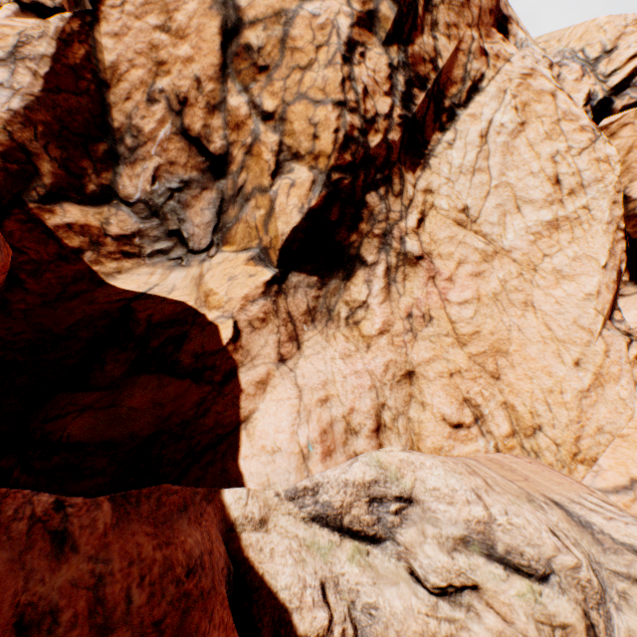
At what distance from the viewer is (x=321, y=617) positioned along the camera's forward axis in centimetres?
531

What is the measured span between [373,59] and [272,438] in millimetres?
12848

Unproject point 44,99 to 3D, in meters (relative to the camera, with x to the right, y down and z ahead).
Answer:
(-9.22, -7.38, 10.71)

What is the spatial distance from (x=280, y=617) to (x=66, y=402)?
6.48 metres

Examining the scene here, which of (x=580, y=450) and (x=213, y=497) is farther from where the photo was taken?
(x=580, y=450)

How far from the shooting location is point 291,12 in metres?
10.6

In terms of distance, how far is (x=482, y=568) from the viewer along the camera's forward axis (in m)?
5.59

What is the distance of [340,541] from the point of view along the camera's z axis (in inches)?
250

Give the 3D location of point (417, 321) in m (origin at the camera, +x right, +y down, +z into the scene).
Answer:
(3.51, 0.12, 11.27)

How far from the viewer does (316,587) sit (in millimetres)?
5605

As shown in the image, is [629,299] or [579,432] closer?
[579,432]

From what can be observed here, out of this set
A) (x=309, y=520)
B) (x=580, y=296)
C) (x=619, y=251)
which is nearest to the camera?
(x=309, y=520)

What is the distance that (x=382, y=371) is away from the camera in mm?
10266

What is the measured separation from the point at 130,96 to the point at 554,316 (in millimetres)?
18091

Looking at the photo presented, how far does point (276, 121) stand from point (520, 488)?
12.7m

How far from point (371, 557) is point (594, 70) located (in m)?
25.0

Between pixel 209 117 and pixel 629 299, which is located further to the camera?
pixel 629 299

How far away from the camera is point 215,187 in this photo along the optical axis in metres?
12.2

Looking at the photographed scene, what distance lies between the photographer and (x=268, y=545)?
5742mm

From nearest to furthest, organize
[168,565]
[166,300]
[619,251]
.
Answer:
[168,565], [166,300], [619,251]

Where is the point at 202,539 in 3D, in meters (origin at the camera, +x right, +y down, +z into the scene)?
(-1.62, 3.10, 4.45)

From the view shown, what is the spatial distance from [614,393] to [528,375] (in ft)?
9.84

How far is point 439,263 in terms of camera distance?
39.1ft
